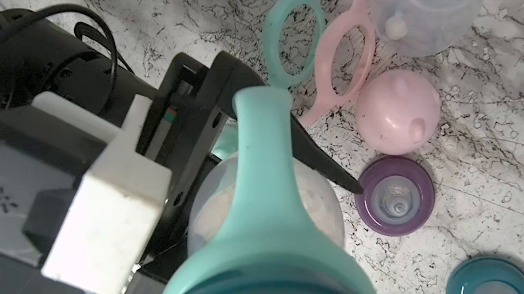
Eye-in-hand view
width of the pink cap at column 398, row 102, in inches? 2.5 inches
